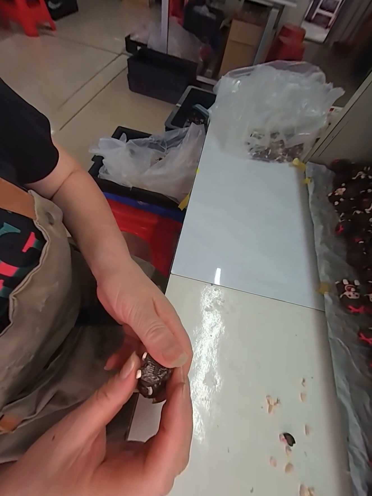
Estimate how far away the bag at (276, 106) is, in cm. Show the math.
Edge pixels: (214, 92), (344, 92)
Real size ≈ 29.0 cm
Size in pixels = 344 - 214 = 130 px
Focal length ≈ 190 px
Distance from the camera = focal length × real size / size in pixels = 190 × 29.0 / 130 = 42.4 cm
